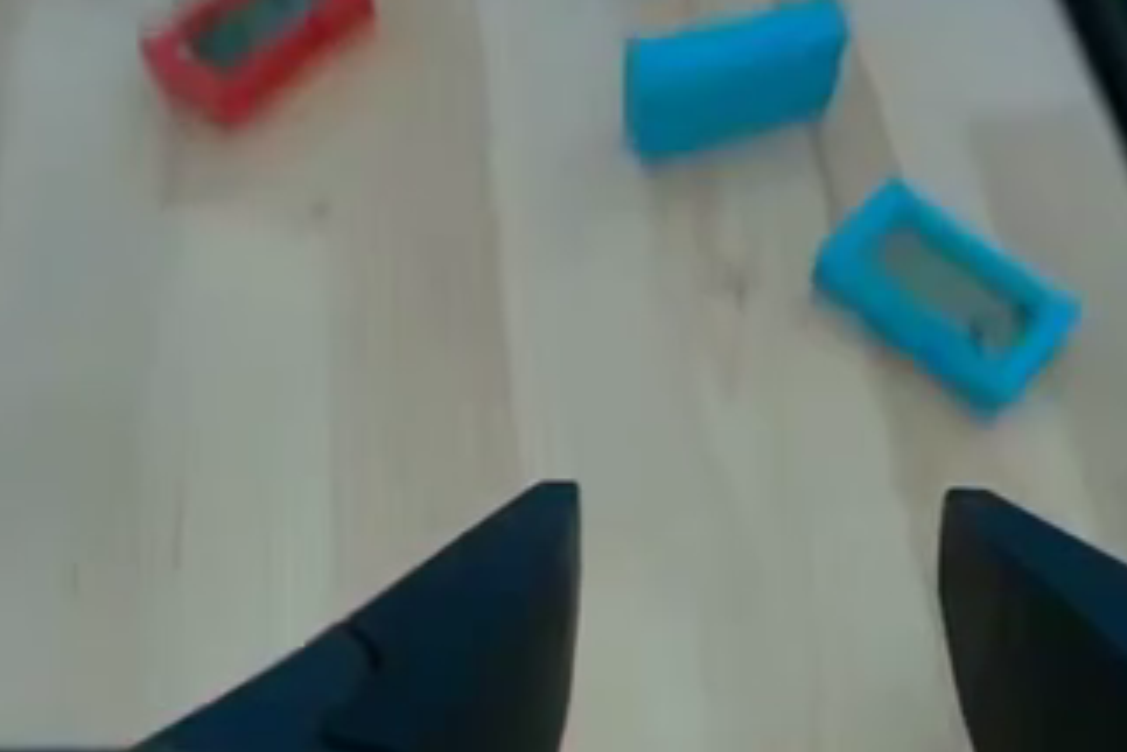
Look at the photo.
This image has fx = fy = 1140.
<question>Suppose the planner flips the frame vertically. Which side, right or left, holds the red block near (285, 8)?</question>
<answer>left</answer>
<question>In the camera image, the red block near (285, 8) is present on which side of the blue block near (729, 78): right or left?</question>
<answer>left</answer>
